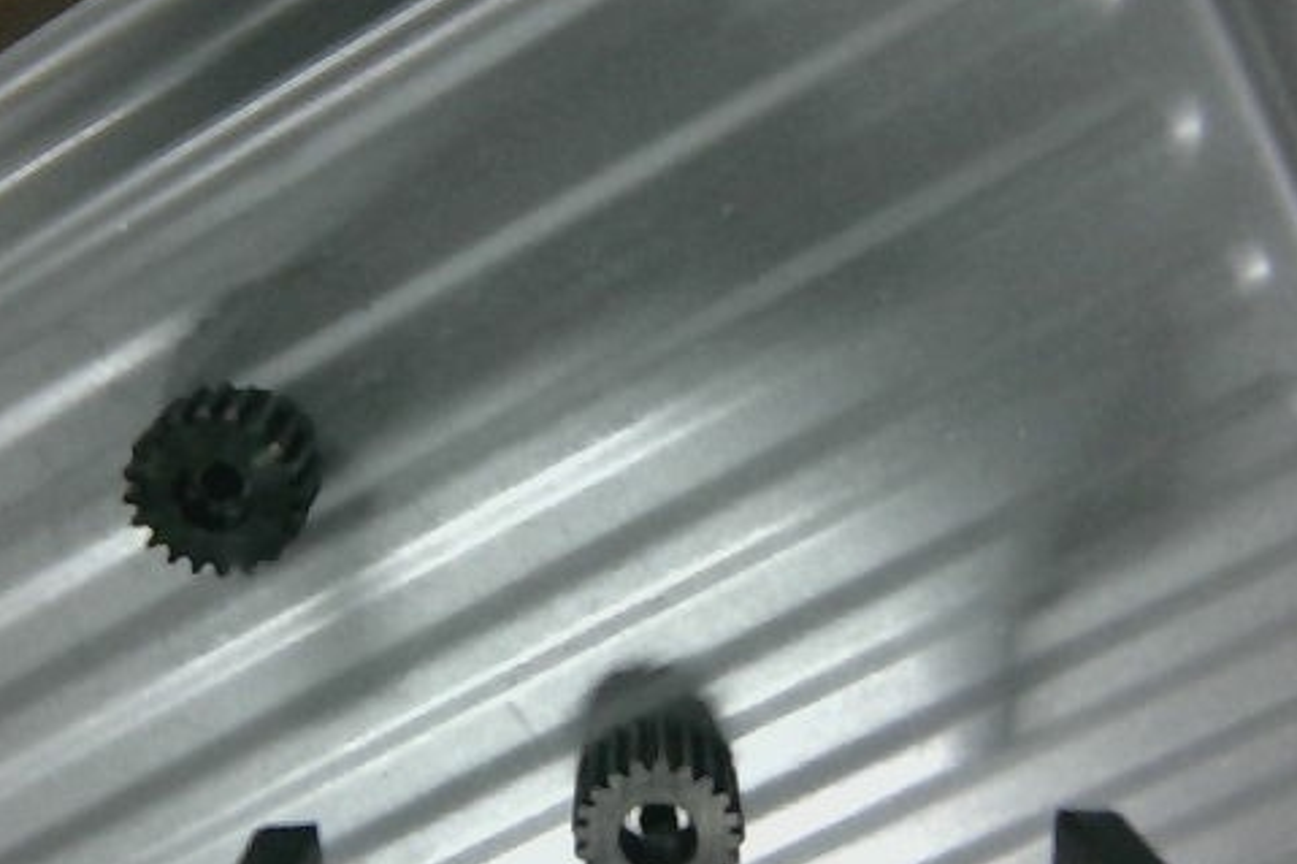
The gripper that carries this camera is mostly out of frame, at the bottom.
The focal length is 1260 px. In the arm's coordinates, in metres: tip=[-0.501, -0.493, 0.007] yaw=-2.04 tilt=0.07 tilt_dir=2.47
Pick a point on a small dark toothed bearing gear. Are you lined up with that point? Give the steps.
Small dark toothed bearing gear: pixel (223, 478)
Spot straight below the gripper: (680, 851)
Offset right in the image ≈ -0.053 m
Offset up in the image ≈ 0.050 m
Image right, in the arm's axes = (cos(yaw), sin(yaw)) = (cos(-2.04), sin(-2.04)) = (-0.452, -0.892)
Image up, in the arm's axes = (-sin(yaw), cos(yaw)) = (0.892, -0.452)
Move = offset right * image right + offset up * image up = -0.053 * (-0.452, -0.892) + 0.050 * (0.892, -0.452) = (0.069, 0.025) m
Goal = tip + move = (-0.501, -0.493) + (0.069, 0.025) = (-0.432, -0.468) m
Length of the move = sqrt(0.069^2 + 0.025^2) = 0.073 m
Lined up (within 0.02 m)? 0.073 >= 0.02, so no
